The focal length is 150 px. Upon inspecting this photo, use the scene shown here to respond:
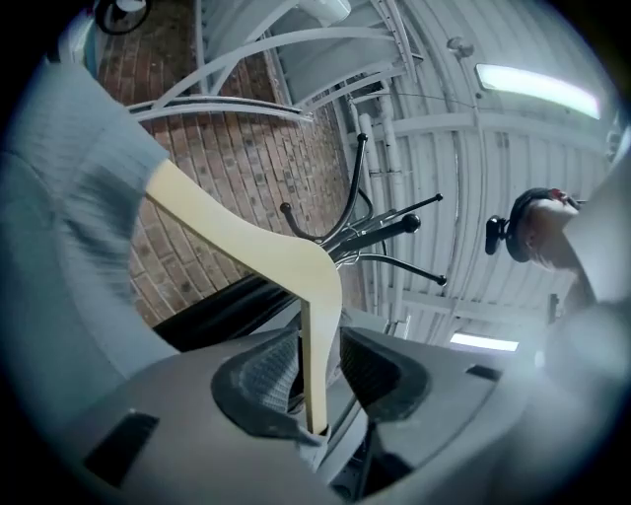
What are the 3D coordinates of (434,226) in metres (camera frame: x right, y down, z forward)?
(1.220, -0.302, 1.306)

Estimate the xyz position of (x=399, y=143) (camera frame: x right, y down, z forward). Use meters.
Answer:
(0.798, -1.084, 1.132)

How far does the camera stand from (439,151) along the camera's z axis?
0.96 meters

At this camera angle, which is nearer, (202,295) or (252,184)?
(202,295)

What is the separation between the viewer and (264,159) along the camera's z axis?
0.62 meters

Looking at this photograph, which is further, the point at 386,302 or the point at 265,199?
the point at 386,302

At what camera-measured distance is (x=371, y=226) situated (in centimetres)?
33.5

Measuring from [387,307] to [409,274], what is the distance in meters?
0.50

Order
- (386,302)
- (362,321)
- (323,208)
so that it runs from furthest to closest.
(386,302)
(323,208)
(362,321)

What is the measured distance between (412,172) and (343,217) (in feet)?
4.88

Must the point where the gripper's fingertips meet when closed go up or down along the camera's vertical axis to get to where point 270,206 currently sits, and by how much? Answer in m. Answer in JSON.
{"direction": "up", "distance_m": 0.290}

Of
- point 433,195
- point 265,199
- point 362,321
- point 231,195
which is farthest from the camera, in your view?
point 433,195

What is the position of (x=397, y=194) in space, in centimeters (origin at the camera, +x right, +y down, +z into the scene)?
(64.2, -48.3, 105.6)

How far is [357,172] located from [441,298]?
6.736ft

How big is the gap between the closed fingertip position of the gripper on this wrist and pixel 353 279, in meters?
1.47

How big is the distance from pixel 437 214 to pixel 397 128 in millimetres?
897

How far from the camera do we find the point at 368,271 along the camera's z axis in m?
1.70

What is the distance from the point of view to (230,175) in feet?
1.68

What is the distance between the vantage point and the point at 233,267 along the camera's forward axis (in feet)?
1.89

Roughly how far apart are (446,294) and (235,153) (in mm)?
2377

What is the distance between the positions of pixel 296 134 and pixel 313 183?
0.32 metres

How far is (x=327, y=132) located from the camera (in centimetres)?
96.0

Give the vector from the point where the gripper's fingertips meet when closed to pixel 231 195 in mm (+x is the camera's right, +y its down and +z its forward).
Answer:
(-358, -296, 423)

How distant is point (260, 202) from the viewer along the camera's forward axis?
64.3 cm

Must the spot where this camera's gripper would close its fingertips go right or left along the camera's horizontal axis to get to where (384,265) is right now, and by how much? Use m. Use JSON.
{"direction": "right", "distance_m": 0.679}

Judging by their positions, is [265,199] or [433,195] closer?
[265,199]

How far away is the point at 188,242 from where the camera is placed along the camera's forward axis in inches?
17.02
